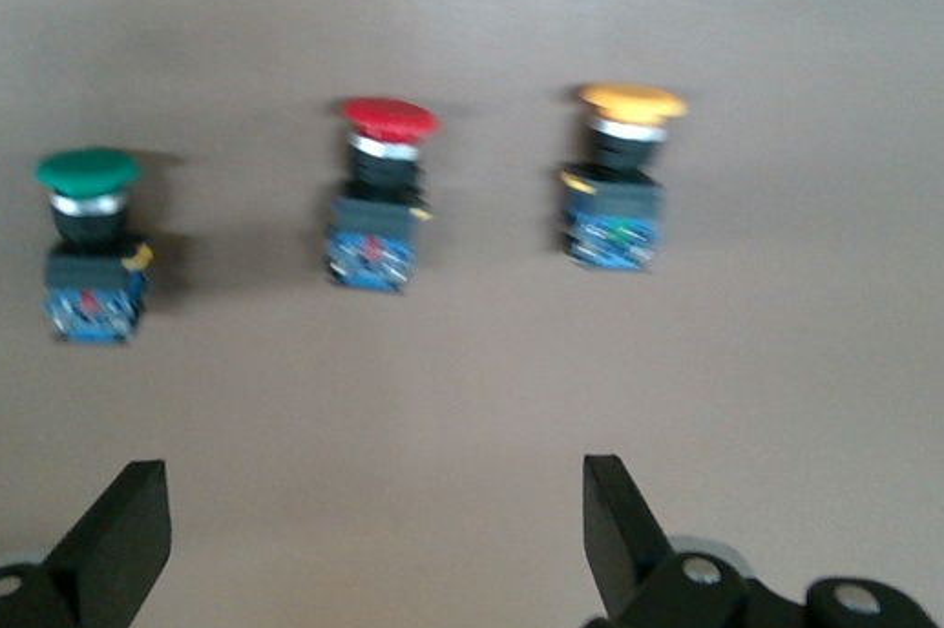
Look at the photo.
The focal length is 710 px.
up or down, tool frame, gripper line to the green-capped button at pixel (83, 172), how far
(Unit: centimeters) A rough figure will do. Reply in plain English.
Move 6 centimetres up.

How far is the red-capped button at pixel (388, 119) from where the fingertips are? (Unit: centimeters) A rough figure will do. Reply in plain English.
It measures 15 centimetres.

Advance the TCP 7.8 centimetres along its approach direction: would it remain short of the green-capped button at pixel (83, 172)? (Y/N)
Y.

Should the TCP slide left or right to align with the green-capped button at pixel (83, 172)? Reply in plain English.
From what I can see, left.

